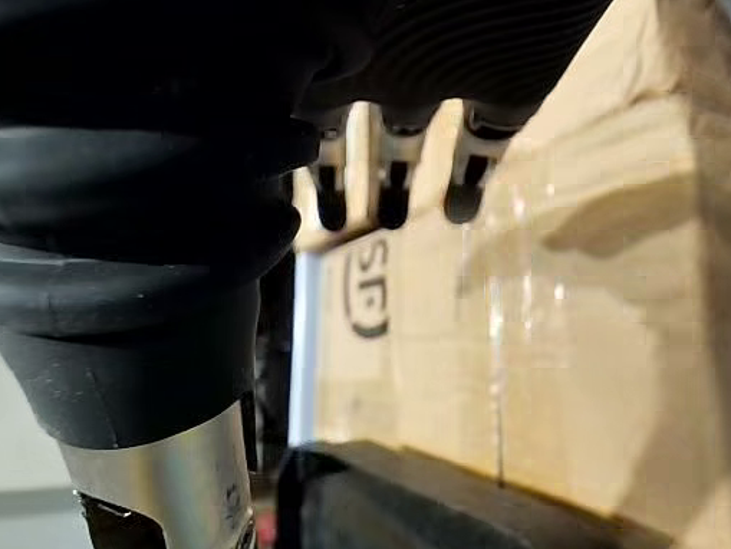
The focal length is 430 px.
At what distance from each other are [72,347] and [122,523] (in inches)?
1.66

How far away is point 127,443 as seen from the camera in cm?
7.8

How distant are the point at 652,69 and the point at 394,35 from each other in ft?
0.517

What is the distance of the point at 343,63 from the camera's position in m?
0.069

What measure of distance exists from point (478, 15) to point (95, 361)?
0.277ft

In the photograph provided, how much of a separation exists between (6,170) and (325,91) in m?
0.061

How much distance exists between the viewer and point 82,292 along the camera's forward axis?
0.056 metres

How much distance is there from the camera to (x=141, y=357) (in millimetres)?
70

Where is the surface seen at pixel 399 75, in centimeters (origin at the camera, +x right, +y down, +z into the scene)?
(0.7, -4.0, 8.9)

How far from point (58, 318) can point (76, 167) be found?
21 mm

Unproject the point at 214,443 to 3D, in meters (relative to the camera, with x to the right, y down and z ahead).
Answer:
(-0.031, 0.034, 0.087)

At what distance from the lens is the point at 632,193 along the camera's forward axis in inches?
7.21

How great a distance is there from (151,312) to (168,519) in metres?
0.052

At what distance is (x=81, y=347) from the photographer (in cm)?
6.7

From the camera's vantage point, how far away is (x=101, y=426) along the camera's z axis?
75 mm

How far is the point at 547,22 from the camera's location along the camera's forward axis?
0.077 meters

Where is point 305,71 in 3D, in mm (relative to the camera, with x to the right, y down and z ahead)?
(-9, -29, 63)

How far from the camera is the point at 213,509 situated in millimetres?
94
